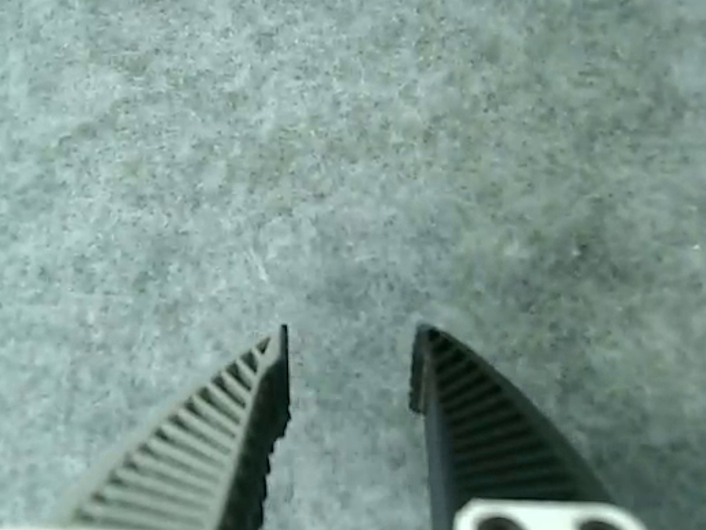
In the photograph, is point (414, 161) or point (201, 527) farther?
point (414, 161)

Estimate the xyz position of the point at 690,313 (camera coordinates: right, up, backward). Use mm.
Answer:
(77, -11, -141)

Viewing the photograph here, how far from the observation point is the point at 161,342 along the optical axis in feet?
0.503

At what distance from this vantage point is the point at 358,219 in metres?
0.153

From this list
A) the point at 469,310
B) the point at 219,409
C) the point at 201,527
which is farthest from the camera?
the point at 469,310

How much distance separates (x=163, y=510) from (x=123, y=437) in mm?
77

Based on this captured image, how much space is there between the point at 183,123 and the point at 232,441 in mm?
98

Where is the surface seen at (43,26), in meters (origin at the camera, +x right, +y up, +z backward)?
(-0.086, 0.067, -0.172)

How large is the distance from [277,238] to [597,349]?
80 millimetres

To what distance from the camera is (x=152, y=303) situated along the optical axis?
155 mm

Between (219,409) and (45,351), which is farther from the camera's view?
(45,351)

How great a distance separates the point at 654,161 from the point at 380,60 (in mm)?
73

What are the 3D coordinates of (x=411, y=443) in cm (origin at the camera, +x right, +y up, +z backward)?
(1.4, -4.1, -14.3)

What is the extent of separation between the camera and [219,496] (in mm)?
83

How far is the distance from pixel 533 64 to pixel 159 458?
0.126 meters

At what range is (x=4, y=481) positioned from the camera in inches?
6.01

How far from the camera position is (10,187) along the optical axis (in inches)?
6.49

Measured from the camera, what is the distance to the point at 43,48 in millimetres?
171

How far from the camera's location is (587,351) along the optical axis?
0.468 ft

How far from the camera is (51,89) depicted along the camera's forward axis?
16.8 cm

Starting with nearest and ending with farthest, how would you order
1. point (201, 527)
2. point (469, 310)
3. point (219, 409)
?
1. point (201, 527)
2. point (219, 409)
3. point (469, 310)
